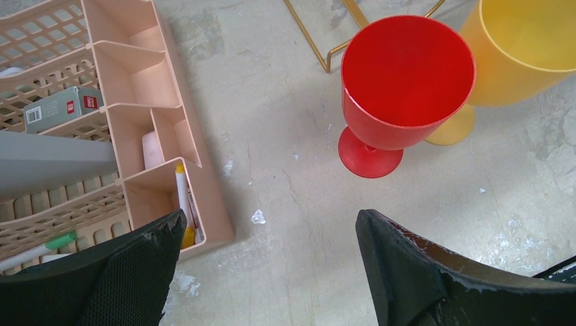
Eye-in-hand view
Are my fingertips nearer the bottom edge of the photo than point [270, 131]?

Yes

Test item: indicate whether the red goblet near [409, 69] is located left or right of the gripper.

Right

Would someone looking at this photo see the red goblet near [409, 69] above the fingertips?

Yes

